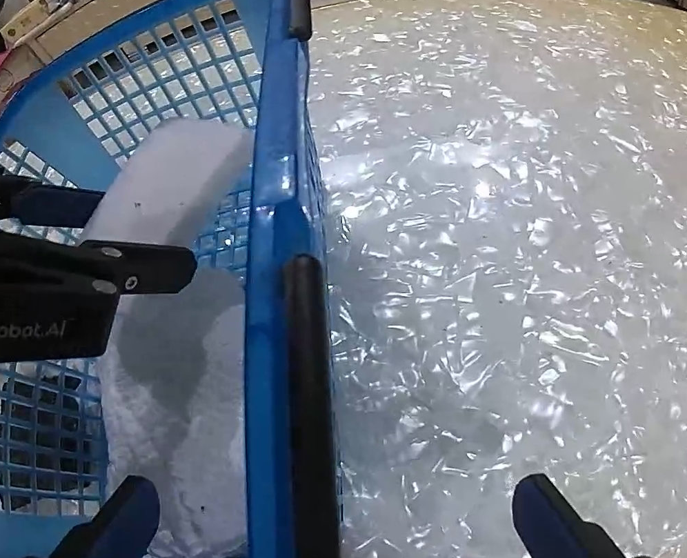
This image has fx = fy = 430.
How far back from the lens is the shiny pearl-patterned table at (610, 230)?
(A) 30 mm (B) 110 mm (C) 208 mm (D) 58 mm
Answer:
C
How far back from the lens is the surface at (78, 477)?
(A) 245 mm (B) 172 mm
Answer:
B
How far back from the lens is the block at (175, 176)?
(A) 171 mm (B) 97 mm (C) 55 mm (D) 32 mm
Answer:
A
How far back from the lens is the surface at (621, 441)?
(A) 323 mm (B) 157 mm (C) 226 mm
Answer:
B
How far back from the lens is the black handle at (314, 404)?
(A) 62 mm (B) 36 mm
Answer:
A
How far back from the lens is the surface at (43, 186)?
(A) 150 mm (B) 242 mm
Answer:
A
